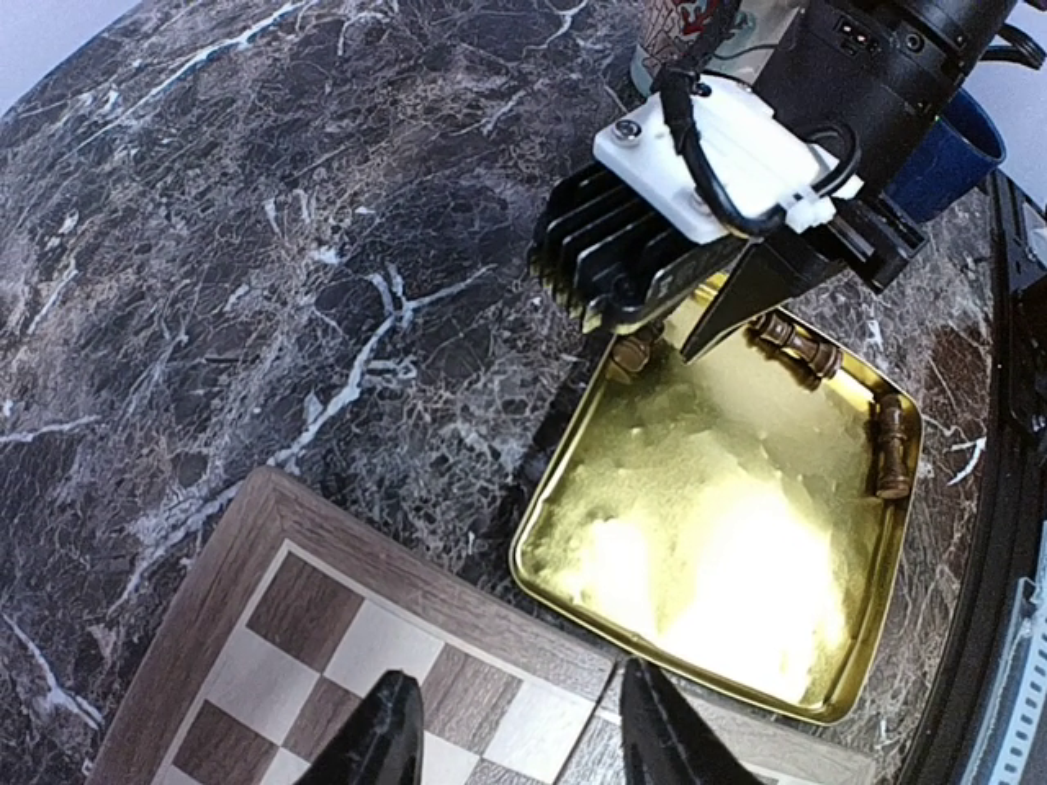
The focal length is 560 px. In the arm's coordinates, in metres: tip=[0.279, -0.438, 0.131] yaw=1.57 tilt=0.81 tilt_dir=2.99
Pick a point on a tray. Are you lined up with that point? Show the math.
Tray: at (707, 524)
Going straight down, the gripper lands at: (482, 655)
Error right in the image ≈ 0.098 m
Error up in the image ≈ 0.047 m
Image right, in the arm's axes = (cos(yaw), sin(yaw)) = (cos(1.57), sin(1.57)) = (0.001, 1.000)
Image up, in the arm's axes = (-sin(yaw), cos(yaw)) = (-1.000, 0.001)
Move = error right × image right + error up × image up = 0.098 × (0.001, 1.000) + 0.047 × (-1.000, 0.001) = (-0.047, 0.098) m
New position = tip + move = (0.279, -0.438) + (-0.047, 0.098) = (0.232, -0.340) m
Length of the move = √((-0.047)² + 0.098²) = 0.109 m
Lined up (within 0.02 m)? 0.109 ≥ 0.02, so no
